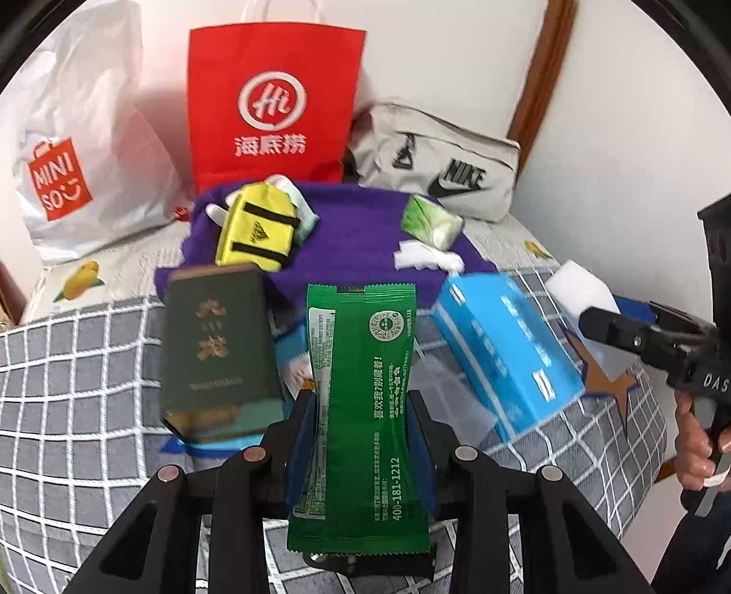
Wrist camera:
In this image, the point at [212, 239] is behind the dark green tin box at [215, 345] by roughly 5 in.
The z-distance from the camera to the point at [229, 398] is 6 in.
The distance between the lens and the green snack packet at [364, 398] is 5 in.
Taking depth into account, the green snack packet at [364, 398] and the dark green tin box at [215, 345] are 4 in apart.
Looking at the point at [352, 235] and the point at [566, 235], the camera sits closer to the point at [352, 235].
The point at [447, 214] sits 14 in from the camera.
The camera sees the point at [111, 399] at a depth of 6 in.
